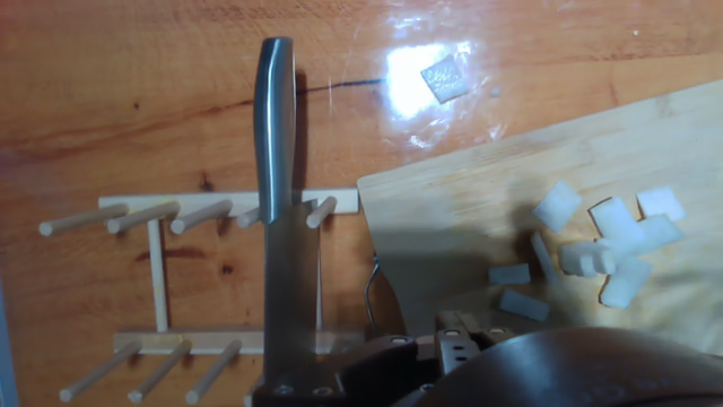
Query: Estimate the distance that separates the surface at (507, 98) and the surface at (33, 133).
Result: Approx. 395 mm
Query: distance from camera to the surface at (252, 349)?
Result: Approx. 427 mm
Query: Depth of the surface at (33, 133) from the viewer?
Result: Approx. 432 mm
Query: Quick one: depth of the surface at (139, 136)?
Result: Approx. 428 mm
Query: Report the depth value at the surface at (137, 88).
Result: Approx. 424 mm
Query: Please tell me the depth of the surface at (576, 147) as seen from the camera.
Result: Approx. 391 mm
